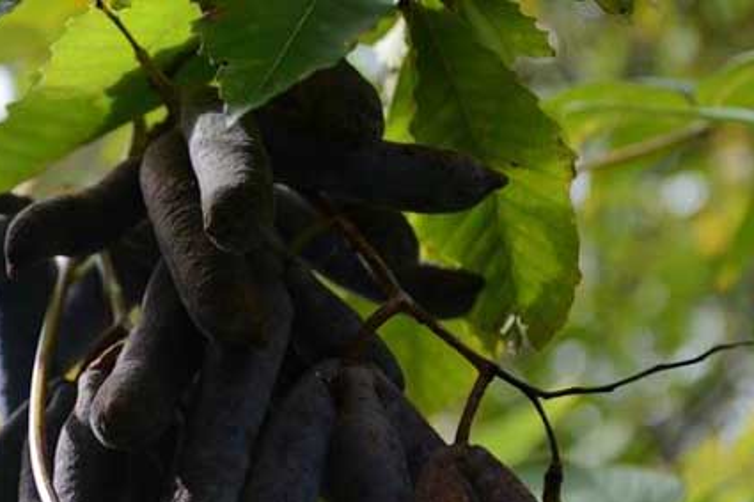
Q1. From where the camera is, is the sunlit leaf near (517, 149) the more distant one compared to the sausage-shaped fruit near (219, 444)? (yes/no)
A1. Yes

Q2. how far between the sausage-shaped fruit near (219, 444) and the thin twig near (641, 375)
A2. Approximately 11.8 cm

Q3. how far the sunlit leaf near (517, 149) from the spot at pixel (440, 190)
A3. Approximately 6.8 cm

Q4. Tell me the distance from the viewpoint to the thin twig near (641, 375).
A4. Approximately 64.9 cm

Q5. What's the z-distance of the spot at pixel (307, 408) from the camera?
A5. Approximately 63.1 cm

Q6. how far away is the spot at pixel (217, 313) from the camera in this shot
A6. Approximately 61.4 cm

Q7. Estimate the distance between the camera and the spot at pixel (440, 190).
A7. Approximately 65.5 cm

